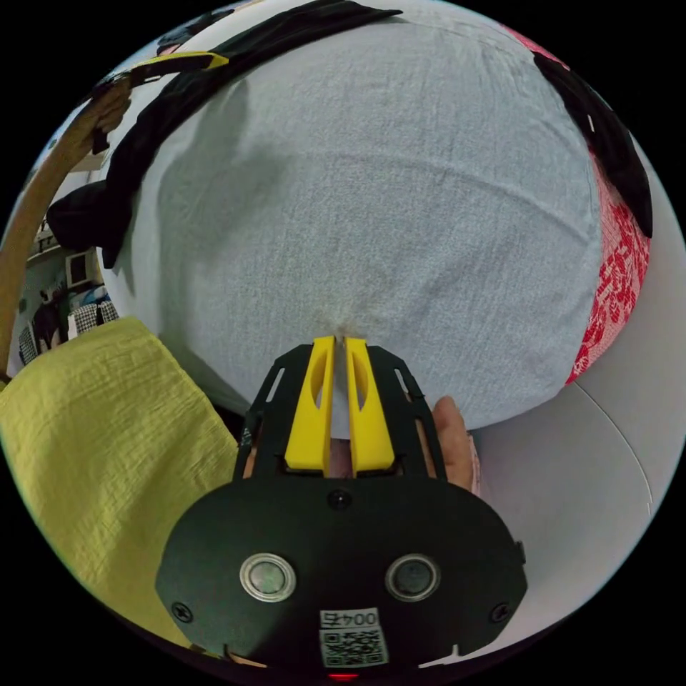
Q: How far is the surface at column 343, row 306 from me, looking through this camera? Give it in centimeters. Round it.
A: about 18 cm
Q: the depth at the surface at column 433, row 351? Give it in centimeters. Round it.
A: about 18 cm
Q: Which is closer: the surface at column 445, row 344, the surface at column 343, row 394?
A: the surface at column 445, row 344
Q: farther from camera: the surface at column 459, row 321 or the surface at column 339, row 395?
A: the surface at column 339, row 395
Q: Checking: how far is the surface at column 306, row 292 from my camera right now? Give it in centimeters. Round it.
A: about 19 cm
